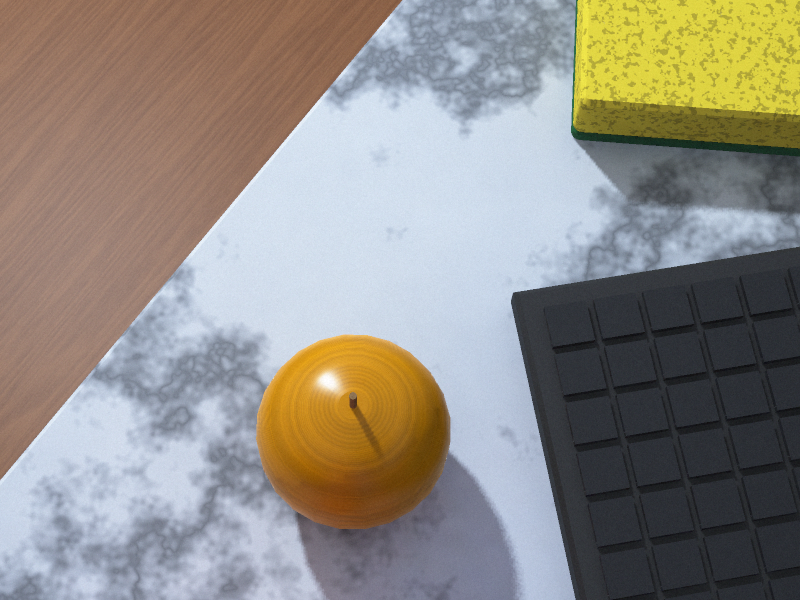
**Is the spot at column 129, row 23 nearer the camera than the spot at column 752, row 435 is?**
No.

**What's the camera depth reading for the spot at column 737, row 124, in inches? Round it. Just the number.**
24

**Give me the range from the camera to the spot at column 720, row 234. [inches] Round it. Just the number.**
25

**distance camera the spot at column 613, row 115
[inches] Round it. Just the number.**
24

